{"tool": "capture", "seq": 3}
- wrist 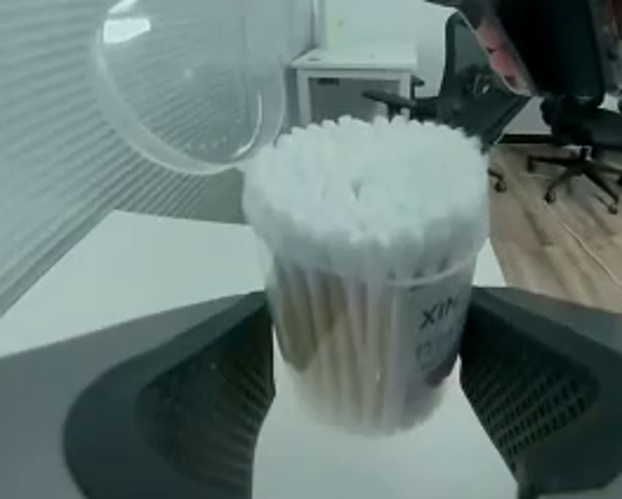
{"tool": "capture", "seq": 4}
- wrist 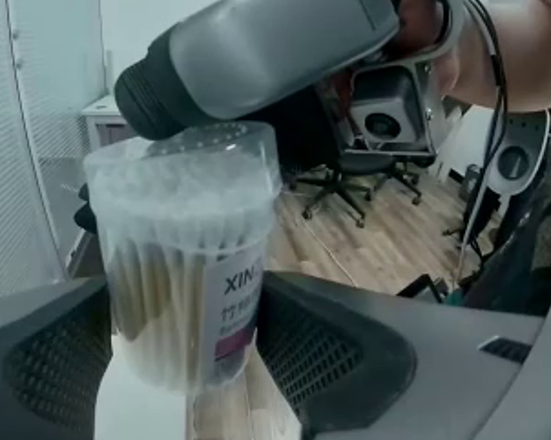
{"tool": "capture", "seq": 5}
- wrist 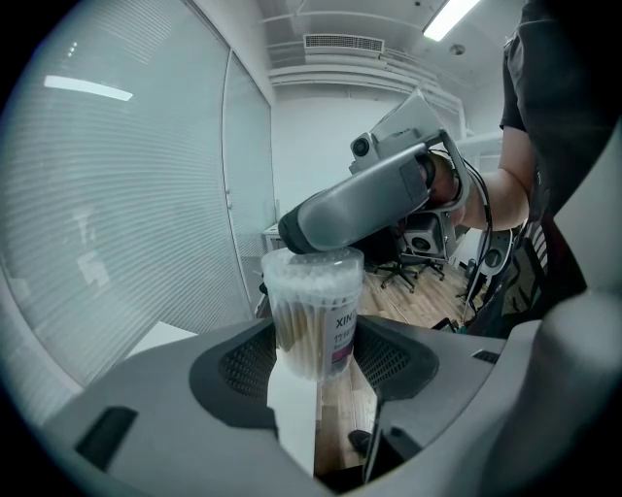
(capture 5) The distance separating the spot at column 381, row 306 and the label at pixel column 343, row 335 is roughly 5.2 feet.
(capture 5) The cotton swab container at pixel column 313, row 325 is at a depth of 0.2 feet.
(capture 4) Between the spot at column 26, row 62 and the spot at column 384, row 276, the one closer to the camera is the spot at column 26, row 62.
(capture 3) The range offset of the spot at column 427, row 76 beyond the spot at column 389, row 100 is 1.9 feet.
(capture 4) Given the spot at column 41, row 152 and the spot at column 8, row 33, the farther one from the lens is the spot at column 41, row 152.
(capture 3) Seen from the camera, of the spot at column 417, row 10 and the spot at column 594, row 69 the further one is the spot at column 417, row 10.
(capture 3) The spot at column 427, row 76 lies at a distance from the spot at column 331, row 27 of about 2.3 feet.
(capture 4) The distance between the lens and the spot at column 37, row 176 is 2.5 feet.
